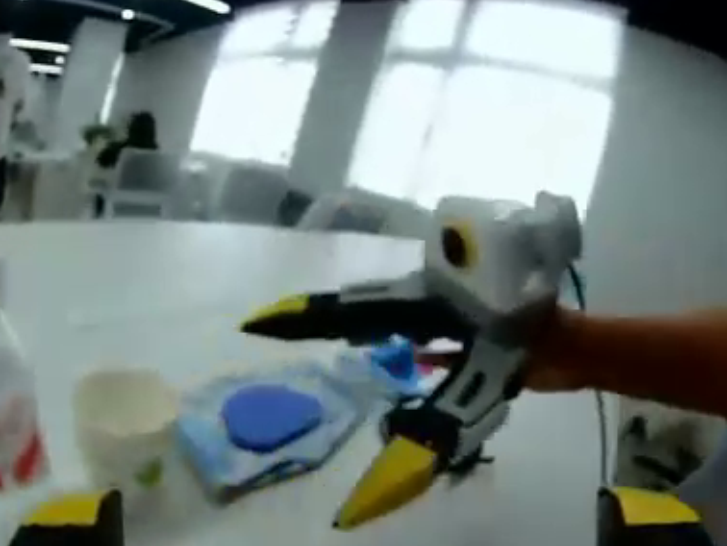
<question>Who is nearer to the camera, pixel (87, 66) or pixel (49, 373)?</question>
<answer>Pixel (49, 373)</answer>
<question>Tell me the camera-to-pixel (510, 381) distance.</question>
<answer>About 19 cm</answer>
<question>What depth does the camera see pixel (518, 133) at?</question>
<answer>About 244 cm</answer>
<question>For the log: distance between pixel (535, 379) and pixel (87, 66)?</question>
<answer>About 615 cm</answer>
